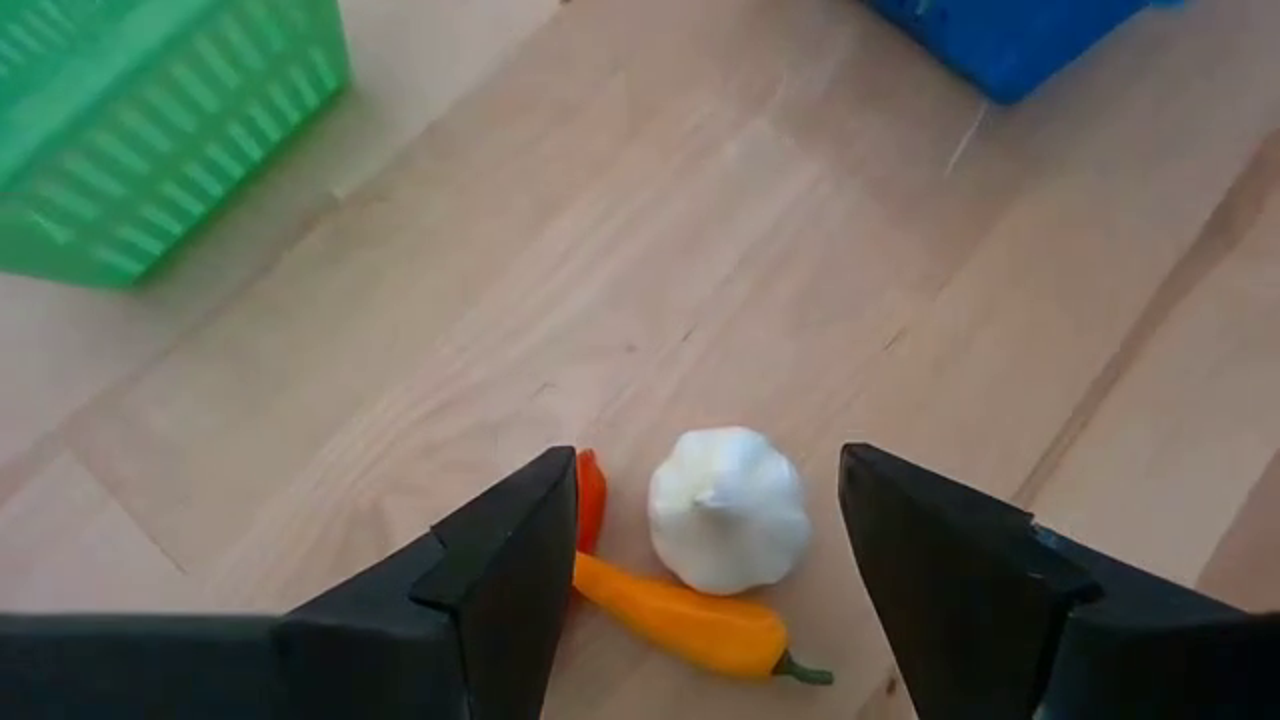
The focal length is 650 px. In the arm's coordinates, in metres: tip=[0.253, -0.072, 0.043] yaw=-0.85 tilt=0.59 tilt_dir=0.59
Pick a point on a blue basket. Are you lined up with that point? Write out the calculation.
Blue basket: pixel (1007, 41)
Spot straight below the gripper: (681, 489)
Gap right in the picture ≈ 0.091 m
Gap up in the picture ≈ 0.120 m
Picture right, in the arm's axes = (cos(yaw), sin(yaw)) = (cos(-0.85), sin(-0.85)) = (0.660, -0.751)
Picture up, in the arm's axes = (-sin(yaw), cos(yaw)) = (0.751, 0.660)
Move = gap right × picture right + gap up × picture up = 0.091 × (0.660, -0.751) + 0.120 × (0.751, 0.660) = (0.150, 0.011) m
Target = tip + move = (0.253, -0.072) + (0.150, 0.011) = (0.403, -0.061) m
Length of the move = √(0.150² + 0.011²) = 0.150 m
Lined up (within 0.02 m)? 0.150 ≥ 0.02, so no
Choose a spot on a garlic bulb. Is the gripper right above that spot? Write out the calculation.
Garlic bulb: pixel (731, 529)
Spot straight below the gripper: (681, 489)
Gap right in the picture ≈ 0.010 m
Gap up in the picture ≈ -0.009 m
Picture right, in the arm's axes = (cos(yaw), sin(yaw)) = (cos(-0.85), sin(-0.85)) = (0.660, -0.751)
Picture up, in the arm's axes = (-sin(yaw), cos(yaw)) = (0.751, 0.660)
Move = gap right × picture right + gap up × picture up = 0.010 × (0.660, -0.751) + (-0.009) × (0.751, 0.660) = (0.000, -0.013) m
Target = tip + move = (0.253, -0.072) + (0.000, -0.013) = (0.253, -0.085) m
Length of the move = √(0.000² + (-0.013)²) = 0.013 m
Lined up (within 0.02 m)? 0.013 < 0.02, so yes
